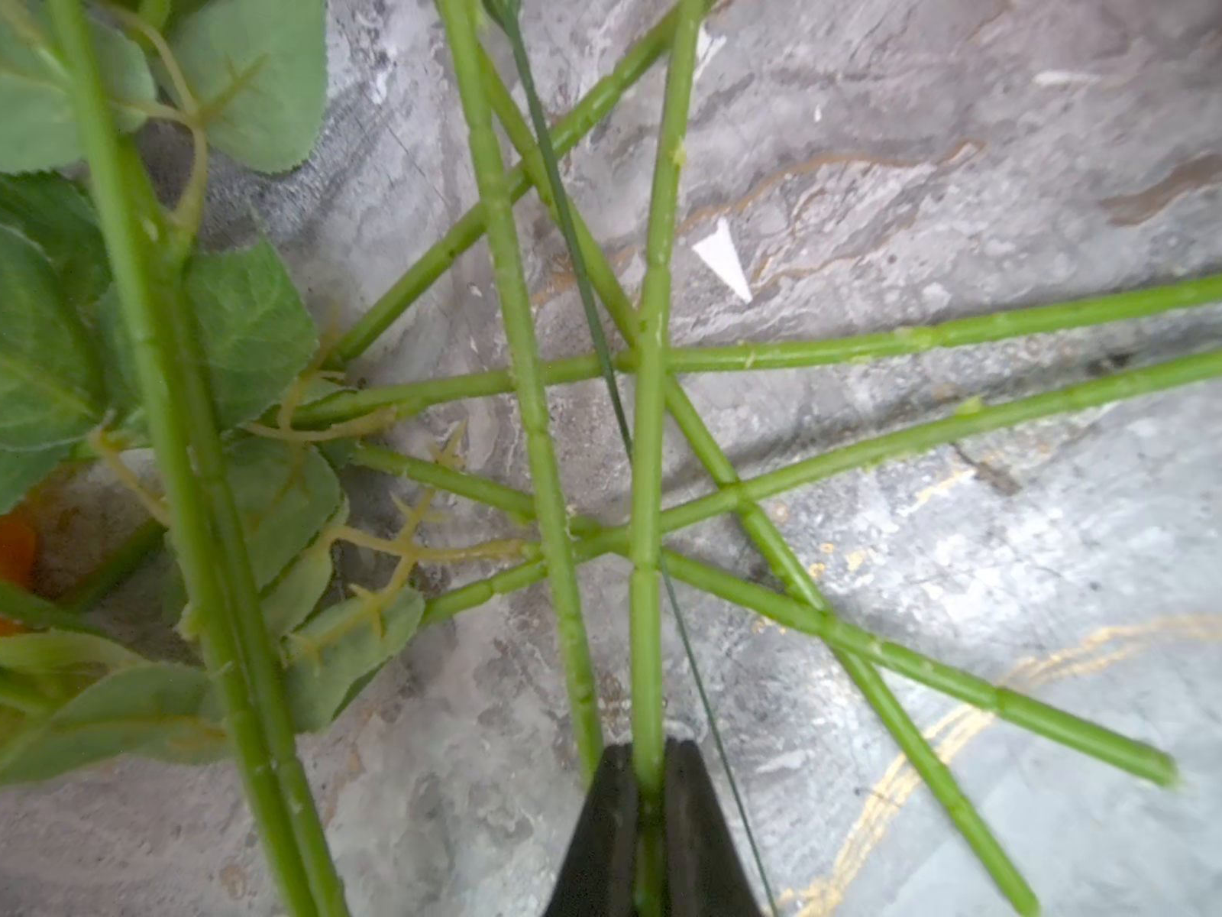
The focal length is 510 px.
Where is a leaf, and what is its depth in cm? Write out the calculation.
Position in the image: (247, 46)
Endpoints: (189, 86), (325, 86)
Size in pixels = 325 - 189 = 136 px
Physical size ~ 3.0 cm
Depth = focal length * physical size / size in pixels = 510 * 3.0 / 136 = 11.2 cm
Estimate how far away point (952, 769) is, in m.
0.115
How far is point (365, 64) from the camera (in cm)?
12.7
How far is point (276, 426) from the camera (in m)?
0.108
